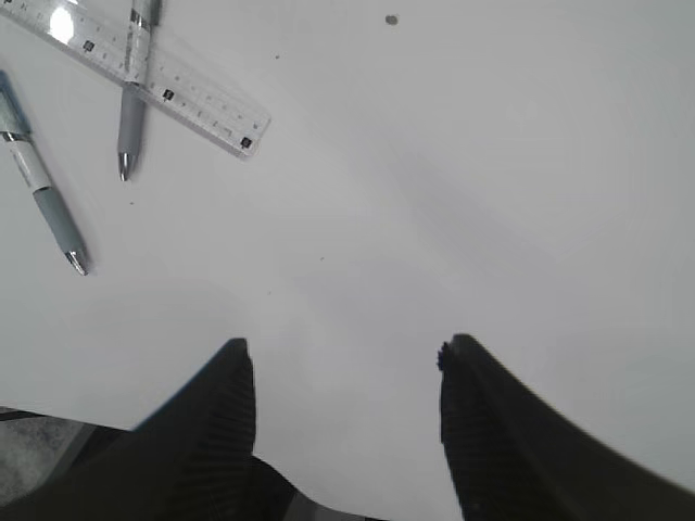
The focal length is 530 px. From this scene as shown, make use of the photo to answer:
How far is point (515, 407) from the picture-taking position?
8.6 cm

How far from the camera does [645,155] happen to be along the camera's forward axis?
11.09 inches

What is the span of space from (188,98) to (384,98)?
4.41 inches

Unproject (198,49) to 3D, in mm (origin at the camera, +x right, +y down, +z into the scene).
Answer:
(-87, -109, 308)

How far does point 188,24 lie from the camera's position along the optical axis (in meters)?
0.31

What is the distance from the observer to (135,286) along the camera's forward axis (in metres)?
0.33

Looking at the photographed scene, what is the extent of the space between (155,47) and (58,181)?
101 mm

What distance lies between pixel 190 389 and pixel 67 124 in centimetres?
28.3

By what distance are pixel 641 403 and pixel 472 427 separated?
0.810 feet

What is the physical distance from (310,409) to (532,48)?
238mm

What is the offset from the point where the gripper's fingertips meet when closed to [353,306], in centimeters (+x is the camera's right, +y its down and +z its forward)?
(0.4, 1.3, 18.8)

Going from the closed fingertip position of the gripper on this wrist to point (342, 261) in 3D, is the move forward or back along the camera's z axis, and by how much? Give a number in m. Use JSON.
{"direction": "forward", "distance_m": 0.187}

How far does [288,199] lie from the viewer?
0.31 m

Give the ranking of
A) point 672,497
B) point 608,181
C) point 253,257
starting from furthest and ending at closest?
point 253,257 → point 608,181 → point 672,497

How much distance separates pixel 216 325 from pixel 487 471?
0.834 feet

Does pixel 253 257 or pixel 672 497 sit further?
pixel 253 257

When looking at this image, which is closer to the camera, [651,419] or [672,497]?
[672,497]

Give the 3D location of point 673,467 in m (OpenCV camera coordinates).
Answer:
(0.177, 0.124, 0.293)

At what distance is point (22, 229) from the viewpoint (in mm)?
330

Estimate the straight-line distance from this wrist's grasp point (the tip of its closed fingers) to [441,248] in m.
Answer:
0.19

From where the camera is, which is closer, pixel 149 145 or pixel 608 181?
pixel 608 181

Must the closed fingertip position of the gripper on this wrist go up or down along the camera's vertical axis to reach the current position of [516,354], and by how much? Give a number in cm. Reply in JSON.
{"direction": "down", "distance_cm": 3.9}

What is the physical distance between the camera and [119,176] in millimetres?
319

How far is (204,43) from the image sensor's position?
1.007 ft

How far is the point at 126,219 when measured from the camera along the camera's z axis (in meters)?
0.32

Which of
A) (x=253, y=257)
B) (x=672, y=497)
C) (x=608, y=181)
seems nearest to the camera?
(x=672, y=497)

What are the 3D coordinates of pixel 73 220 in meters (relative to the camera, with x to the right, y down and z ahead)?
(-0.167, -0.011, 0.325)
